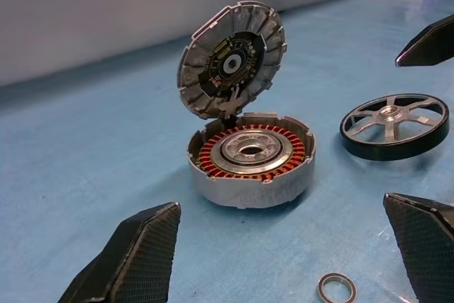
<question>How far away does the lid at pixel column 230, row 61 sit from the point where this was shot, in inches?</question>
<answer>roughly 8.7 inches</answer>
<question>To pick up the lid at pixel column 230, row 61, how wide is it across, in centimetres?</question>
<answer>roughly 9.1 centimetres</answer>
